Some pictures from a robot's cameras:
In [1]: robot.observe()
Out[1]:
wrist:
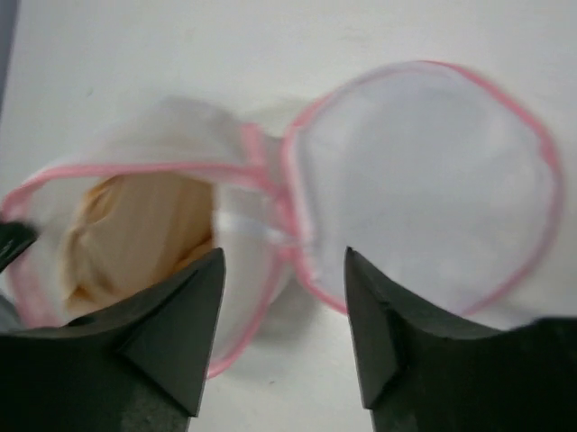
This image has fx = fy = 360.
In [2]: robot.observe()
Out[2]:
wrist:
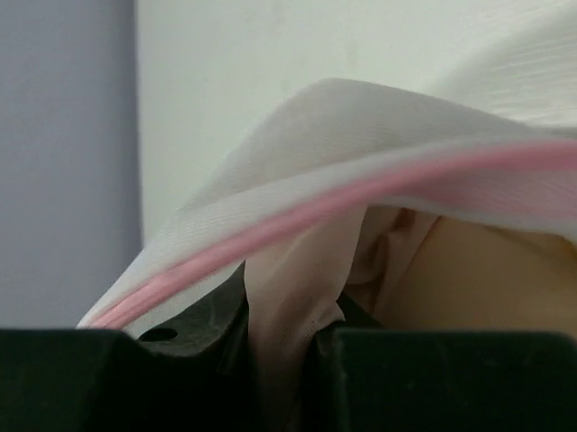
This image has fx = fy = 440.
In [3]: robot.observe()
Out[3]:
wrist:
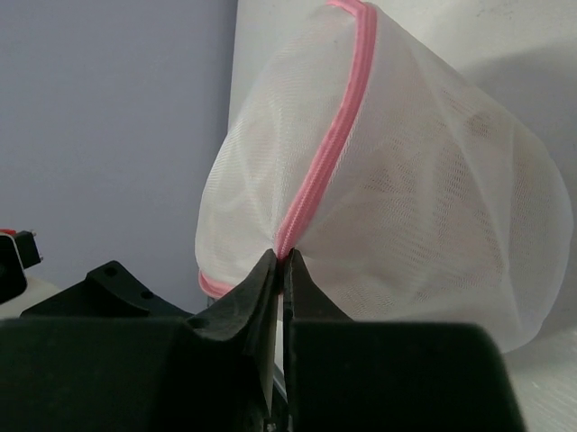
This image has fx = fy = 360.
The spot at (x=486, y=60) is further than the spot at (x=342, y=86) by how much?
8.7 cm.
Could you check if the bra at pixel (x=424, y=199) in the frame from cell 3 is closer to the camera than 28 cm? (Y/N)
Y.
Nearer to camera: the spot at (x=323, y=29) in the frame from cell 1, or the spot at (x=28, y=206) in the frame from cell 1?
The spot at (x=28, y=206) in the frame from cell 1.
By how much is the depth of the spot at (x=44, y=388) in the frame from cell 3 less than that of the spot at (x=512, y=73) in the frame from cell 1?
18.4 cm.
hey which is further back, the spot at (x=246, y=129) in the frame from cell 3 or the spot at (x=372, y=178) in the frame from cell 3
The spot at (x=246, y=129) in the frame from cell 3.
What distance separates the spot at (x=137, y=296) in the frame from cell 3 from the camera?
21.5 cm.
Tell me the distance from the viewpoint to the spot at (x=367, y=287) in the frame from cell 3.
14.8 cm.
